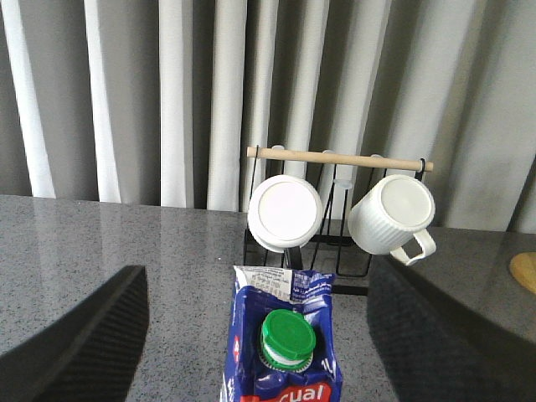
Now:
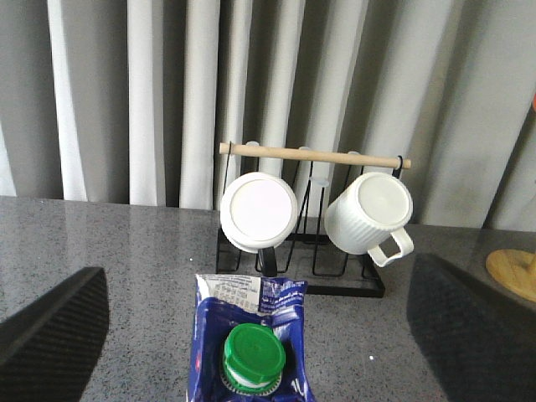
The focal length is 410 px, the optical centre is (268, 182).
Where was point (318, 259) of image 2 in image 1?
[342, 260]
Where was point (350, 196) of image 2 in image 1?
[373, 198]
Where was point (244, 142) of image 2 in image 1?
[269, 146]
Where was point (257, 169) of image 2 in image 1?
[282, 171]
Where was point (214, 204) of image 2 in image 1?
[240, 206]
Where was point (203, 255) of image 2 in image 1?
[230, 254]
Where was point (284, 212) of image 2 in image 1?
[309, 213]
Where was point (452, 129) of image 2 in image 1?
[475, 132]
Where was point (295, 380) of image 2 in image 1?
[324, 360]
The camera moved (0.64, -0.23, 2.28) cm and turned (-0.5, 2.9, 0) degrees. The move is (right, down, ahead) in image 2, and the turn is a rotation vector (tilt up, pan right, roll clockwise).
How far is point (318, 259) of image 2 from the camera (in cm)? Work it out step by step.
Match in image 1: (342, 260)
Lens distortion: small
With the camera's turn undone = (342, 260) rotated by (0.5, -2.9, 0) degrees = (321, 256)
Shift in x = 321 - 318 = 3 px, too small to triangulate
Depth ≈ 60.8 cm
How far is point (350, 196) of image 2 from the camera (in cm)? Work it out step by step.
Match in image 1: (373, 198)
Lens distortion: small
With the camera's turn undone = (373, 198) rotated by (0.5, -2.9, 0) degrees = (351, 194)
Shift in y = 194 - 196 = -2 px, too small to triangulate
Depth ≈ 48.1 cm
